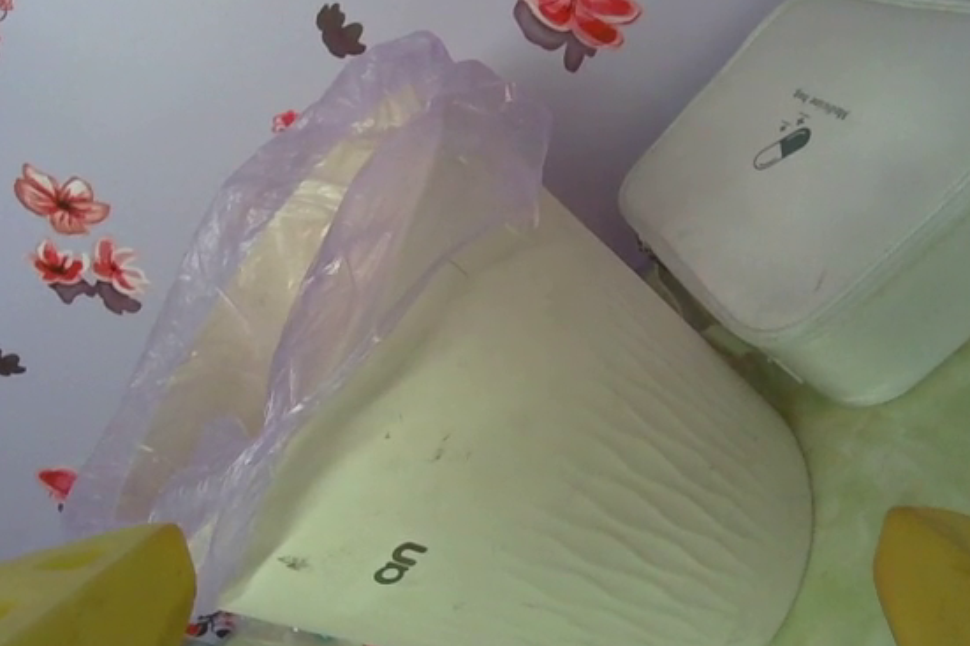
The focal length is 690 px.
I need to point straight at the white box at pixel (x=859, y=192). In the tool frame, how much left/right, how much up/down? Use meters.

The gripper should go 0.183 m right and 0.038 m down.

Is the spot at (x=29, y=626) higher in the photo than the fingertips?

No.

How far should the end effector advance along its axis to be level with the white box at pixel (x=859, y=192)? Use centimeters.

28.8 cm in the pointing direction.

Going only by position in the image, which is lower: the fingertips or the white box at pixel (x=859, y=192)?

In the image, the fingertips appear lower than the white box at pixel (x=859, y=192).

